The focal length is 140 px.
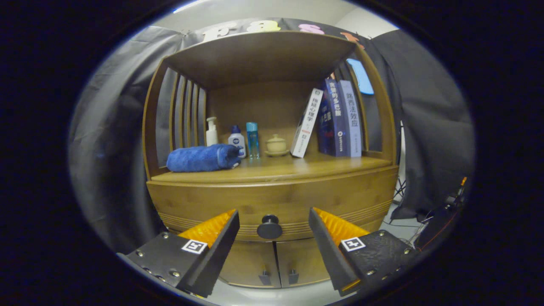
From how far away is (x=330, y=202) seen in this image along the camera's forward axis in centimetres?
20.7

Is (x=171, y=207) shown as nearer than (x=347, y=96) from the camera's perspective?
Yes

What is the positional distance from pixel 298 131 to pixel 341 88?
8.42 inches

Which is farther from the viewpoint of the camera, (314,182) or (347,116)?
(347,116)

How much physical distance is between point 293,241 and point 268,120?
1.636ft

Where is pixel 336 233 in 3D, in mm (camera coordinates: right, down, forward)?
(50, 70, 89)

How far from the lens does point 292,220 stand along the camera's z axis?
20.9cm

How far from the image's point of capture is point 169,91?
499 mm

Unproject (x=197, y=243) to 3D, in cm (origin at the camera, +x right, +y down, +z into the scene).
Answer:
(-5.2, 6.5, 6.5)

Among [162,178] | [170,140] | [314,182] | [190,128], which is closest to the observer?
[314,182]

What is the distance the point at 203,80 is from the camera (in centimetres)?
41.4

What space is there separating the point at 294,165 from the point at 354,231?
0.737 ft

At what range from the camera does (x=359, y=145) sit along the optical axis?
1.077 feet

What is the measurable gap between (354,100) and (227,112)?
0.492m

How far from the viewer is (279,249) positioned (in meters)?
0.210

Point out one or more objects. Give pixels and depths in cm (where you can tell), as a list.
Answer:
- knob [269, 228]: 18.1 cm
- dark cloth [429, 128]
- cabinet [272, 199]: 20.5 cm

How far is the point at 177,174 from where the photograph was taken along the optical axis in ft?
0.839

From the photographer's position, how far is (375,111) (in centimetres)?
60.2
